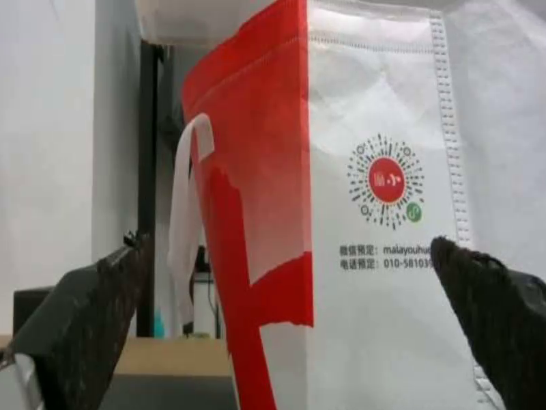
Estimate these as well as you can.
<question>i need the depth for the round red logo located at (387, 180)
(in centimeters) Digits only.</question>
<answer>20</answer>
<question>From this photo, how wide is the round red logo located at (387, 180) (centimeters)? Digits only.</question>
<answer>2</answer>
